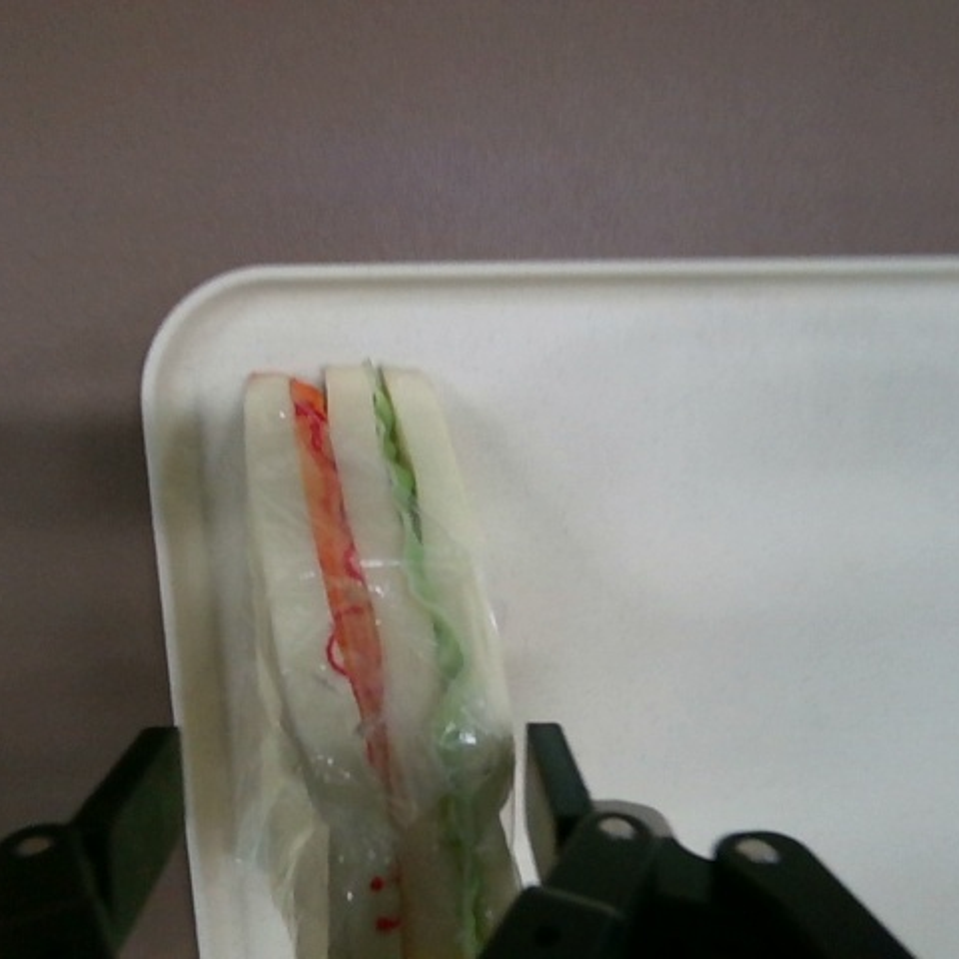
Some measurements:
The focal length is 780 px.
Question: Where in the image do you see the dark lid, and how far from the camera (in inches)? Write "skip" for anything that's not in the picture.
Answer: skip

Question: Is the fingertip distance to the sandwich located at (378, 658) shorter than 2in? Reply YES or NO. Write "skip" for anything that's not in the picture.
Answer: YES

